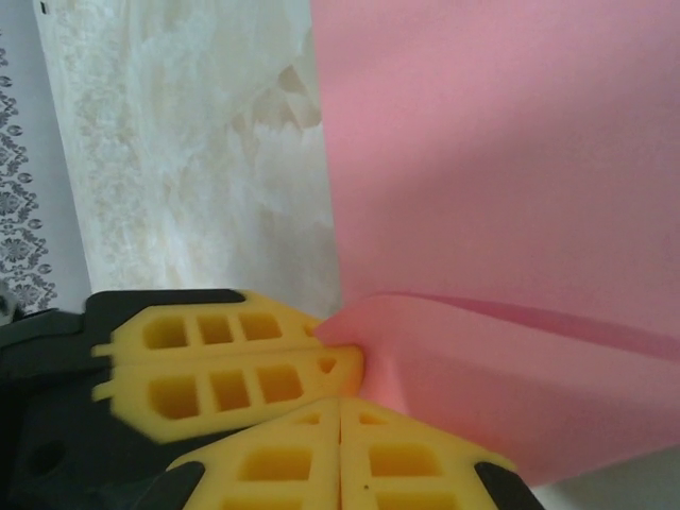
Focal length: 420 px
Operator: Tell me the distance from the camera to the spot at pixel column 221, row 214.
Robot: 18.0cm.
Operator: Distance of the spot at pixel column 430, row 336 relative to the spot at pixel column 120, row 97?
Robot: 27.0cm.
Operator: Depth of the spot at pixel column 430, row 336 from the viewer?
Robot: 9.7cm.
Operator: Depth to the spot at pixel column 303, row 303, please.
Robot: 14.3cm.
Operator: please estimate depth for the spot at pixel column 204, row 315
Robot: 10.1cm.
